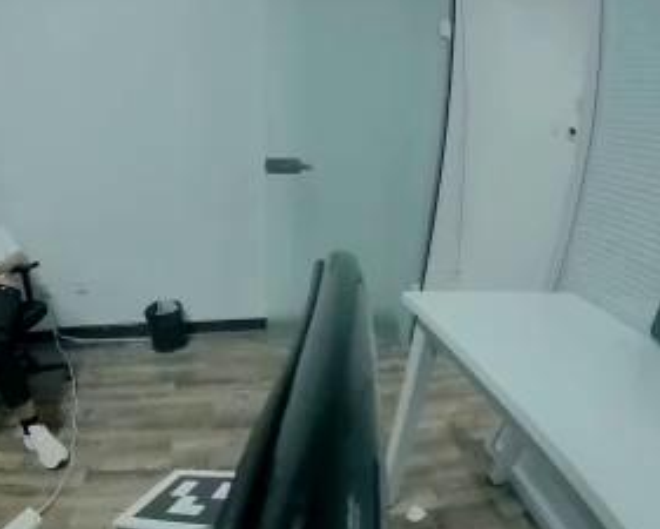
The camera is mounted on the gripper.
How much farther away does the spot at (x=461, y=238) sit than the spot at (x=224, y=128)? Around 0.57 m
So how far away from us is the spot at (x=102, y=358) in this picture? Around 1.74 m
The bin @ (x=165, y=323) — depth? Around 1.88 m
